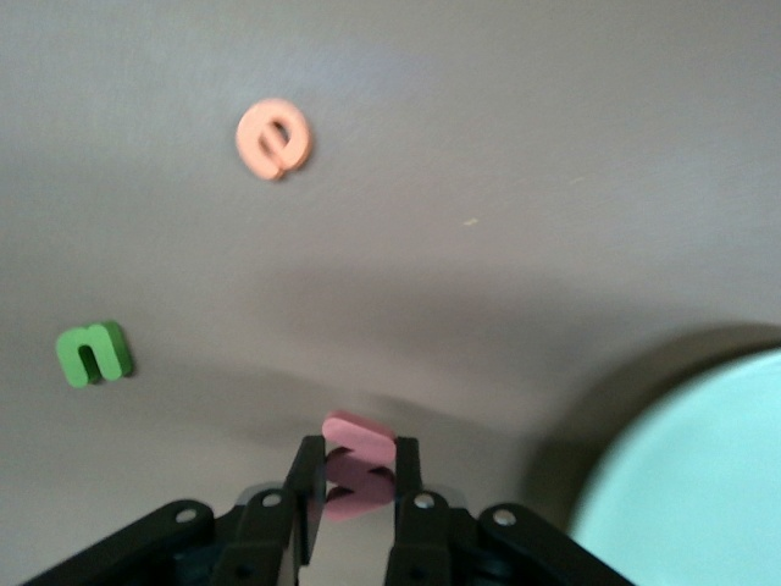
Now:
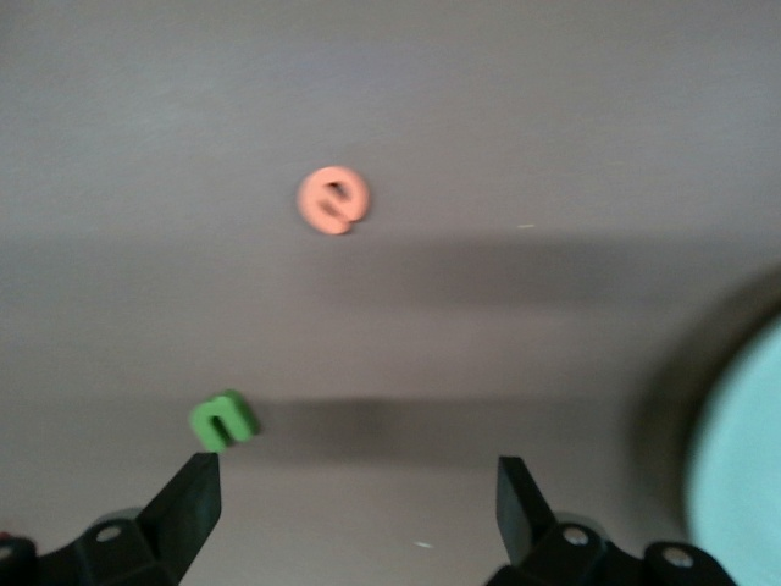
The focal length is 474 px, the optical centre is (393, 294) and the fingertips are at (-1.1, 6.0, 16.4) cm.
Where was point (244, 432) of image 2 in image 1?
[115, 371]
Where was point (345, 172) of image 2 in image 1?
[294, 113]
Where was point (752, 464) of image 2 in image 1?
[634, 528]
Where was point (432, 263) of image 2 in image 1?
[362, 236]
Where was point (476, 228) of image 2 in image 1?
[417, 212]
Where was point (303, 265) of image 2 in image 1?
[224, 203]
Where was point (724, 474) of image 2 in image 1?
[605, 532]
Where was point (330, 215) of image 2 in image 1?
[265, 155]
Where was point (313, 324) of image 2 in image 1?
[219, 269]
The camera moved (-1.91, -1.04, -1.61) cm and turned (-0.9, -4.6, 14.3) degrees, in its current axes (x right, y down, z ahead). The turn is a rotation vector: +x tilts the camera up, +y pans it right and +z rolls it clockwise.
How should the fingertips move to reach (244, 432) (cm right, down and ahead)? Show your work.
In image 1: (115, 371)
Lens distortion: small
Corrected for the turn = (115, 371) rotated by (0.9, 4.6, -14.3) degrees = (189, 419)
Shift in x = 189 - 244 = -55 px
Pixels from centre = 189 - 393 = -204 px
Depth = (focal length * move right - pixels from centre * move ahead) / shift = (474 * (-1.91) - (-204) * (-1.61)) / (-55) = (-905.34 - 328.44) / (-55) = -1233.78 / (-55) = 22.4 cm
Right of the camera = (x - centre x) * depth / focal length = (244 - 393) * 22.4 / 474 = -7.0 cm
Down from the camera = (y - centre y) * depth / focal length = (432 - 294) * 22.4 / 474 = 6.5 cm
Offset = (right, down, depth) - fingertips = (-7.0, 6.5, 22.4) - (-1.1, 6.0, 16.4) = (-5.9, 0.5, 6.0) cm
Between the fingers? no
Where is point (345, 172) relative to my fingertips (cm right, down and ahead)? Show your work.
In image 1: (294, 113)
Lens distortion: small
Corrected for the turn = (294, 113) rotated by (0.9, 4.6, -14.3) degrees = (290, 133)
Shift in x = 290 - 345 = -55 px
Pixels from centre = 290 - 393 = -103 px
Depth = (focal length * move right - pixels from centre * move ahead) / shift = (474 * (-1.91) - (-103) * (-1.61)) / (-55) = (-905.34 - 165.83) / (-55) = -1071.17 / (-55) = 19.5 cm
Right of the camera = (x - centre x) * depth / focal length = (345 - 393) * 19.5 / 474 = -2.0 cm
Down from the camera = (y - centre y) * depth / focal length = (172 - 294) * 19.5 / 474 = -5.0 cm
Offset = (right, down, depth) - fingertips = (-2.0, -5.0, 19.5) - (-1.1, 6.0, 16.4) = (-0.9, -11.0, 3.1) cm
Between the fingers? no
